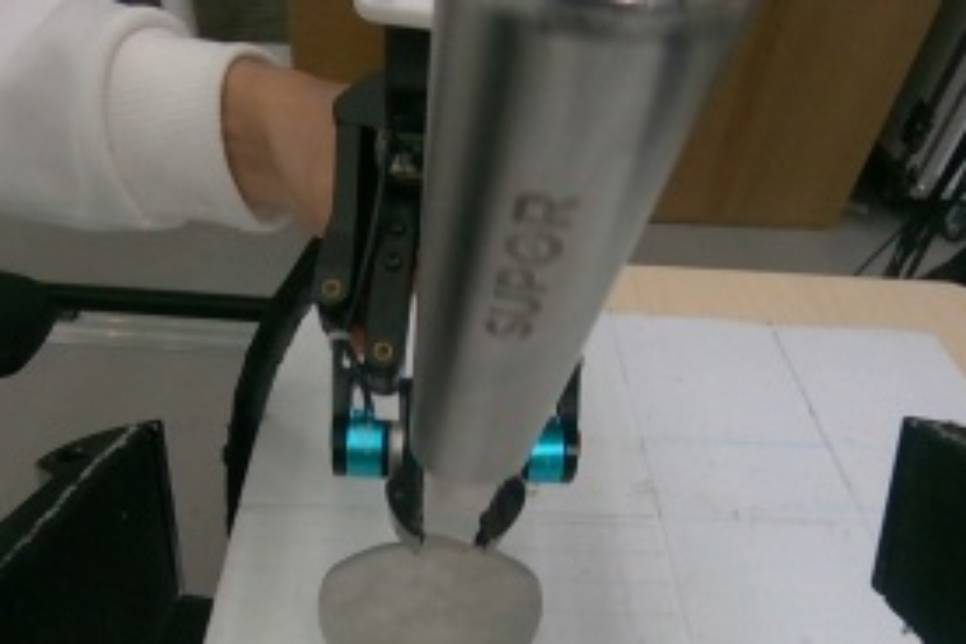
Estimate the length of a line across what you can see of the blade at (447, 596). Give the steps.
Actual size ≈ 8.6 cm
Endpoints: (320, 596), (540, 596)
Apparent size = 540 − 320 = 220 px
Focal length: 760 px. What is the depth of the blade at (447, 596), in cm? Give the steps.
Distance from the camera = focal length × actual size ÷ apparent size = 760 × 8.6 ÷ 220 = 29.7 cm
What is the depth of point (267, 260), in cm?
174.6
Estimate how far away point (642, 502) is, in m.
0.460
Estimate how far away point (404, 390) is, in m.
0.195
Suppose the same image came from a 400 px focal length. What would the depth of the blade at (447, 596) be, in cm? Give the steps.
Distance from the camera = focal length × actual size ÷ apparent size = 400 × 8.6 ÷ 220 = 15.6 cm
